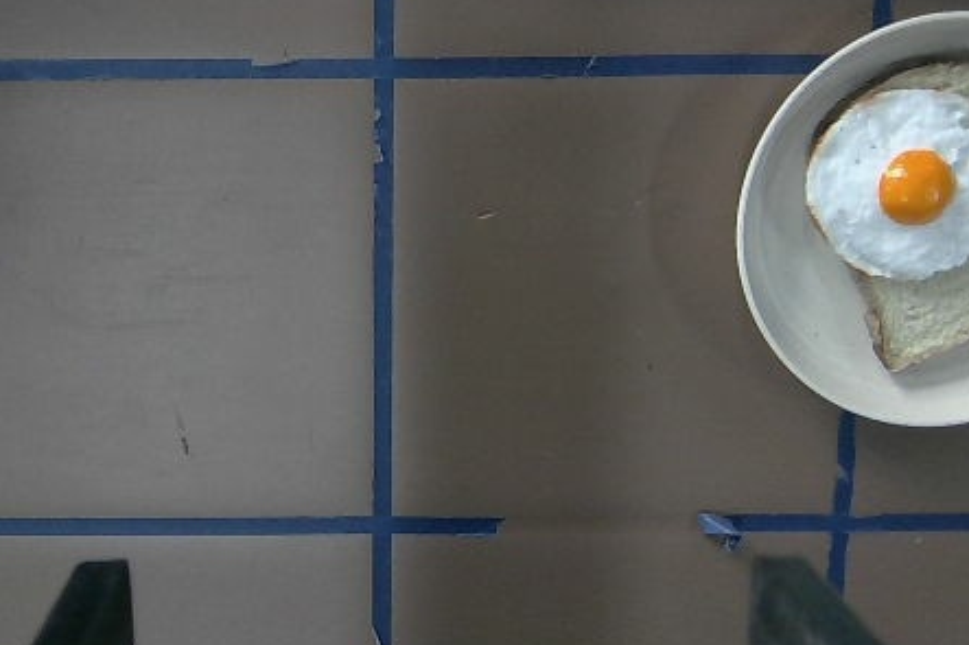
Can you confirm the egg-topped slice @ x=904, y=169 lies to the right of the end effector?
yes
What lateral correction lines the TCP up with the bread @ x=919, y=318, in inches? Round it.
Looks like 10 inches to the right.
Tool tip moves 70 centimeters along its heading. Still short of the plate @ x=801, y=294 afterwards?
no
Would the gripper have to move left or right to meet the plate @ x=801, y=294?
Easy: right.
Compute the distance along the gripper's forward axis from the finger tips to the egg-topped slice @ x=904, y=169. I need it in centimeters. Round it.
Still 31 centimeters.
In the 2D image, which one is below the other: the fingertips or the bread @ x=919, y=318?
In the 2D image, the fingertips are below the bread @ x=919, y=318.
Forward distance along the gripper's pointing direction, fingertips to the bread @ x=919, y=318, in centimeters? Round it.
Still 33 centimeters.
